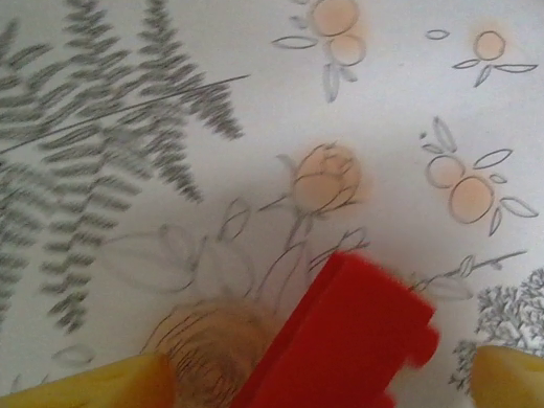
> Lateral shift needed to align the end effector with the red plastic lego brick located at (x=317, y=385)? A rough figure will do.
Left by 1 millimeter
> Let me know the depth of the red plastic lego brick located at (x=317, y=385). A rough figure will do.
73 millimeters
